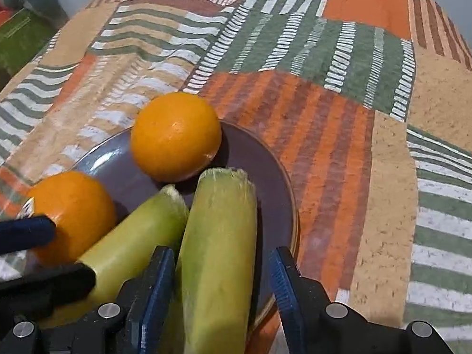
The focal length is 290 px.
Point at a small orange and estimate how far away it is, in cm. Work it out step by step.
Location: (177, 130)
Endpoints: (142, 170), (208, 104)
Span in the image = √((208 - 142)² + (170 - 104)²) = 93 px
Real span ≈ 6.1 cm
Distance from the camera = focal length · real span / span in the image = 290 · 6.1 / 93 = 19.0 cm
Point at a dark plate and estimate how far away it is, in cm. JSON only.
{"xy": [111, 162], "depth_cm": 22.3}
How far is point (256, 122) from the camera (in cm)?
24.1
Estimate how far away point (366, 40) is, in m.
0.249
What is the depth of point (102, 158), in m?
0.228
